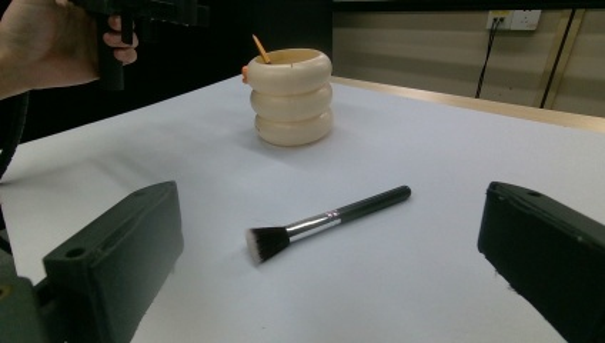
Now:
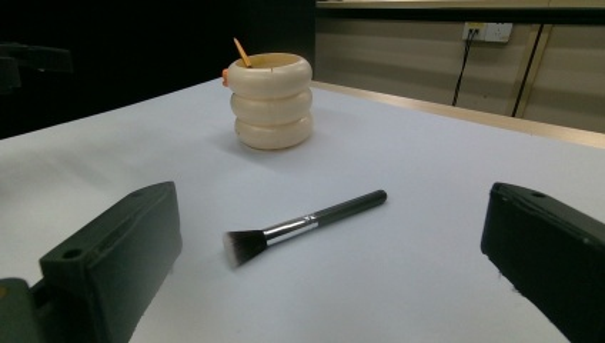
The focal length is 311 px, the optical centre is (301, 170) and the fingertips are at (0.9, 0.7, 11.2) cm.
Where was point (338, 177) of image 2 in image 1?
[360, 173]
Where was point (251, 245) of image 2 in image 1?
[274, 241]
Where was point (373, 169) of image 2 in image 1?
[394, 164]
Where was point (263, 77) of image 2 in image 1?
[283, 73]
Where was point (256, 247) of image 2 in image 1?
[278, 244]
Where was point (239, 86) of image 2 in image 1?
[258, 83]
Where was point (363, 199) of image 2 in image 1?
[387, 195]
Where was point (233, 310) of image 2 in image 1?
[257, 307]
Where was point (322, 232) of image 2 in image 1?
[345, 229]
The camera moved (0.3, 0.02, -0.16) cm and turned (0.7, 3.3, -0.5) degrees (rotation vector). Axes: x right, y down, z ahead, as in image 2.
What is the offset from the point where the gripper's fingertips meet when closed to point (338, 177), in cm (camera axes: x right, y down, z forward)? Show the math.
Same point in image 1: (360, 173)
Lens distortion: small
Corrected for the turn = (360, 173) rotated by (-0.7, -3.3, 0.5) degrees = (342, 177)
Disparity in x = 342 − 338 = 4 px, too small to triangulate
Depth ≈ 32.3 cm
Right of the camera = (x − centre x) × depth ÷ focal length = (338 − 301) × 32.3 ÷ 311 = 3.8 cm
Down from the camera = (y − centre y) × depth ÷ focal length = (177 − 170) × 32.3 ÷ 311 = 0.7 cm
Offset = (right, down, depth) − fingertips = (3.8, 0.7, 32.3) − (0.9, 0.7, 11.2) = (2.9, 0.0, 21.1) cm
If I closed now, would that point be between the fingertips? no
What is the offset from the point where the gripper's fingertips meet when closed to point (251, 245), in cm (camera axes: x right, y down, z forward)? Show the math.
Same point in image 1: (274, 241)
Lens distortion: small
Corrected for the turn = (274, 241) rotated by (-0.7, -3.3, 0.5) degrees = (255, 245)
Disparity in x = 255 − 251 = 4 px, too small to triangulate
Depth ≈ 23.3 cm
Right of the camera = (x − centre x) × depth ÷ focal length = (251 − 301) × 23.3 ÷ 311 = -3.7 cm
Down from the camera = (y − centre y) × depth ÷ focal length = (245 − 170) × 23.3 ÷ 311 = 5.6 cm
Offset = (right, down, depth) − fingertips = (-3.7, 5.6, 23.3) − (0.9, 0.7, 11.2) = (-4.6, 4.9, 12.1) cm
If I closed now, would that point be between the fingertips? no
